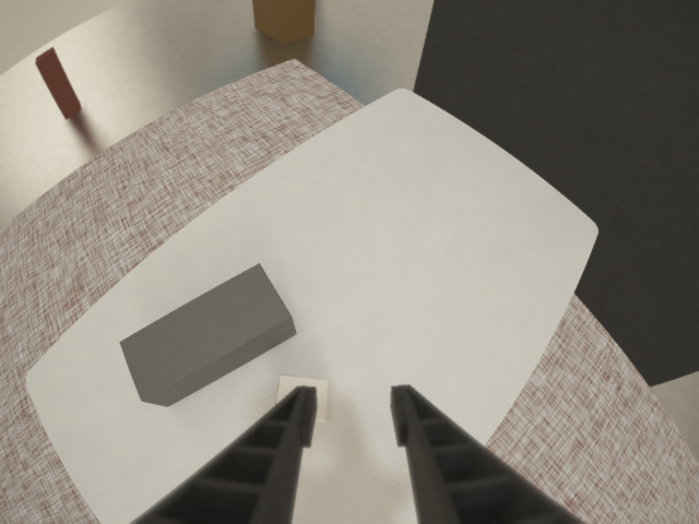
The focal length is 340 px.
Q: Q: fingertip offset to point x=265, y=118 in gripper frame? Round it. Say it as you would aloud.
A: Nine centimetres to the left; fifteen centimetres up; twenty-six centimetres forward.
Q: Q: fingertip offset to point x=141, y=408 in gripper frame? Round it. Say it as you would aloud.
A: Fourteen centimetres to the left; eight centimetres down; eight centimetres forward.
Q: Quick one: lateral offset from the jaws to the block at x=321, y=385? Round it. Say it as you would aloud.
A: Two centimetres to the left.
